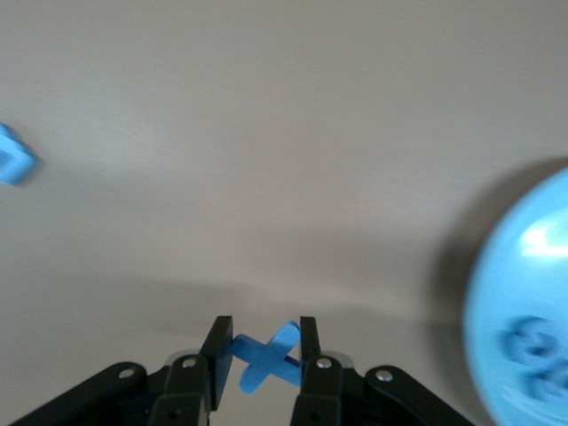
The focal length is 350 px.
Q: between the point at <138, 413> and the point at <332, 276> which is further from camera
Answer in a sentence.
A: The point at <332, 276> is deeper.
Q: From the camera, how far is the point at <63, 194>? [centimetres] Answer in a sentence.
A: I'd estimate 21 cm.
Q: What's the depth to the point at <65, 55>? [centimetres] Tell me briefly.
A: Approximately 21 cm.
